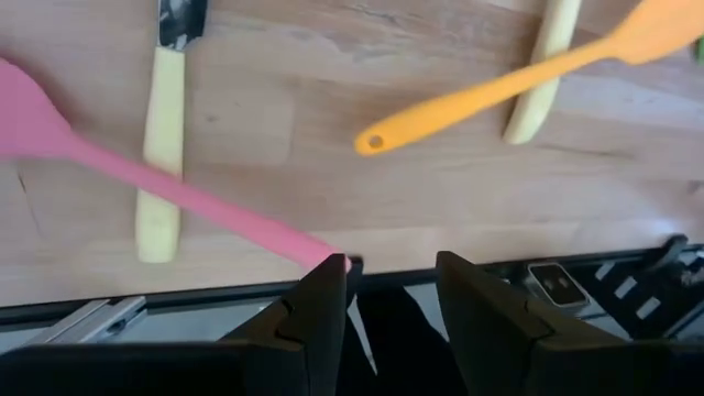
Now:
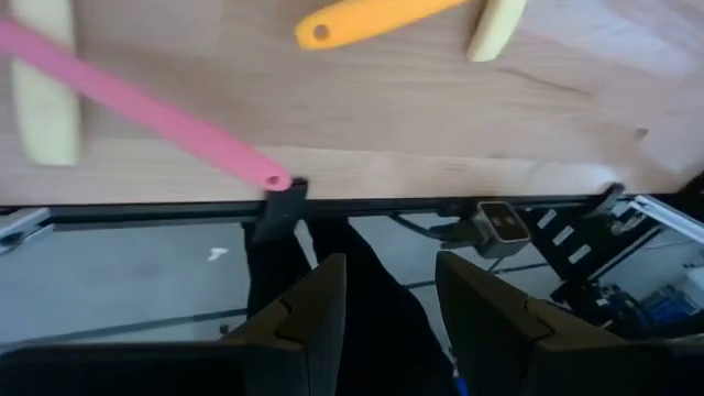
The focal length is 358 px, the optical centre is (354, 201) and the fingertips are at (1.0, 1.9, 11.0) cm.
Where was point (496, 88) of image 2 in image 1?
[535, 162]
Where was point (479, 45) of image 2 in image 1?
[514, 130]
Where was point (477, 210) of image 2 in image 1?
[527, 273]
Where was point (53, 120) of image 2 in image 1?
[160, 227]
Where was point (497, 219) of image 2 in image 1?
[549, 281]
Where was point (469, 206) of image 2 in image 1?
[518, 270]
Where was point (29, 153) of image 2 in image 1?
[140, 254]
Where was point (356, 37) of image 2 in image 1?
[406, 141]
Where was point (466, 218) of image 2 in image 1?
[517, 281]
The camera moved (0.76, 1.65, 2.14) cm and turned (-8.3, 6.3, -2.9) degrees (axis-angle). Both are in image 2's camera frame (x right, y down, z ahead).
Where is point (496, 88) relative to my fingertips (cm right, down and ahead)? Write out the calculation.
In image 1: (535, 162)
Lens distortion: small
Corrected for the turn = (535, 162) rotated by (8.3, -6.3, 2.9) degrees = (495, 120)
Parallax in y = 120 - 88 = 32 px
Pixels from centre = 120 - 201 = -81 px
Depth = (focal length · move down - pixels from centre · move ahead) / parallax = (358 · 1.65 - (-81) · 2.14) / 32 = (590.7 - (-173.34)) / 32 = 764.04 / 32 = 23.9 cm
Right of the camera = (x - centre x) · depth / focal length = (496 - 354) · 23.9 / 358 = 9.5 cm
Down from the camera = (y - centre y) · depth / focal length = (88 - 201) · 23.9 / 358 = -7.5 cm
From the fingertips = (right, down, depth) - fingertips = (9.5, -7.5, 23.9) - (1.0, 1.9, 11.0) = (8.5, -9.4, 12.9) cm
If I closed now, would that point be between the fingertips? no
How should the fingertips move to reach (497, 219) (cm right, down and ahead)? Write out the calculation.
In image 1: (549, 281)
Lens distortion: small, but the shift is too small to rely on once the turn is undone
Estimated depth ≈ 31.1 cm
Right of the camera = (x - centre x) · depth / focal length = (497 - 354) · 31.1 / 358 = 12.4 cm
Down from the camera = (y - centre y) · depth / focal length = (219 - 201) · 31.1 / 358 = 1.6 cm
From the fingertips = (right, down, depth) - fingertips = (12.4, 1.6, 31.1) - (1.0, 1.9, 11.0) = (11.4, -0.3, 20.1) cm
If I closed now, would that point be between the fingertips? no
